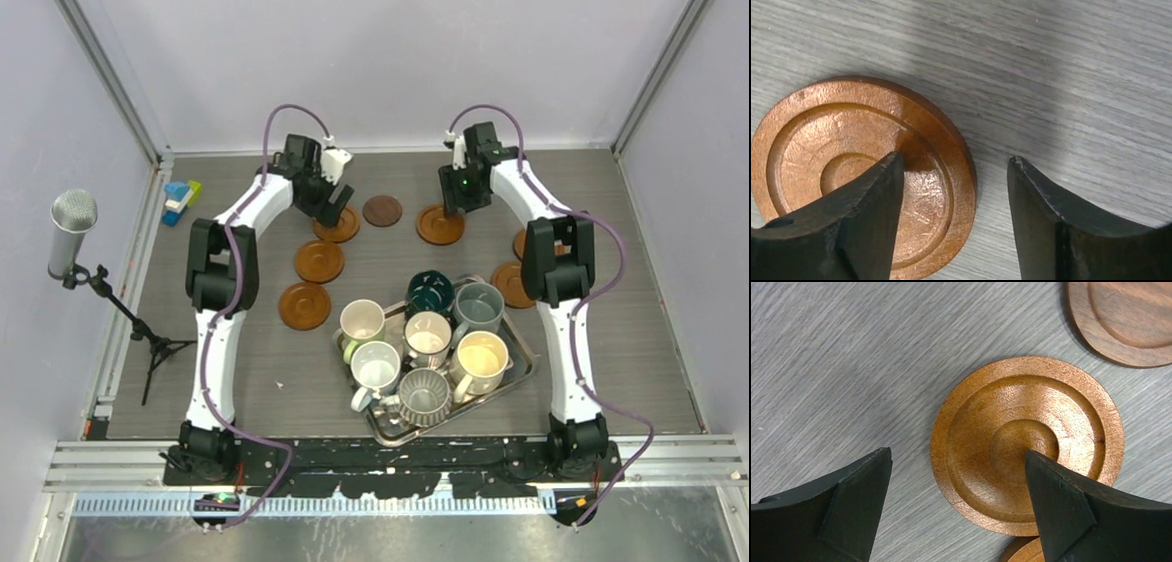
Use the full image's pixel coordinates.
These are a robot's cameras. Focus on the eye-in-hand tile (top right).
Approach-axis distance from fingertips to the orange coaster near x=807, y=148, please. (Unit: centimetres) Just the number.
0.6
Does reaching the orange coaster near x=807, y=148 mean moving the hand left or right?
left
